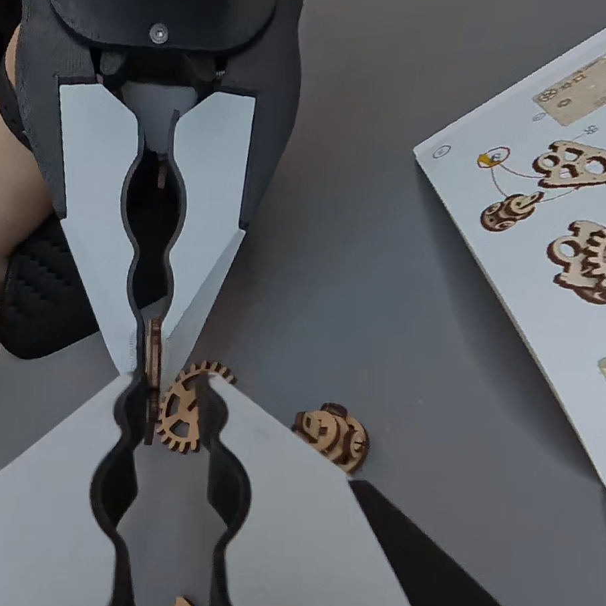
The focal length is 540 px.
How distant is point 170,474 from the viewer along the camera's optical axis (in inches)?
8.44

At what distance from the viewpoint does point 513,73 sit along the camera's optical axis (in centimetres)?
25.4

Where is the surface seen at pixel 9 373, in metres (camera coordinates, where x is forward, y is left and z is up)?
(0.317, 0.190, -0.044)

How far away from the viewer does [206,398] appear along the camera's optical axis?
0.403ft

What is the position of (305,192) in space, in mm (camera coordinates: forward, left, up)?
(275, 3, 47)

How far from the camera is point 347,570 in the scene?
7.5 cm

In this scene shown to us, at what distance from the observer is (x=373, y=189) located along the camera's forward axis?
25.4cm

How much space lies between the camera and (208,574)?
18.0 cm

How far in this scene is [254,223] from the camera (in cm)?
28.1

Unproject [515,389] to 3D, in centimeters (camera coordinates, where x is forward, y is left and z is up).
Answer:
(17.8, -6.1, -2.9)

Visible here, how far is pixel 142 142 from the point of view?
0.594 ft

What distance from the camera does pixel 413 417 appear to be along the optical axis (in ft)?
0.61
